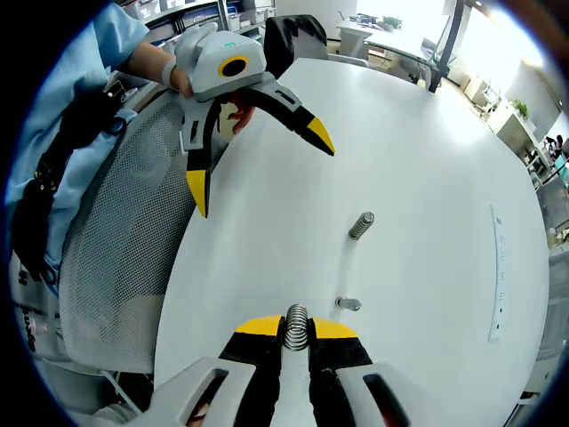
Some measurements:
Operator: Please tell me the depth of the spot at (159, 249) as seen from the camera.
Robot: 24.5 centimetres
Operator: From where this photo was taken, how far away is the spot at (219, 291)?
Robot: 21.6 centimetres
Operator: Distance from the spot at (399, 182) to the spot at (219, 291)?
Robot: 30.8 centimetres
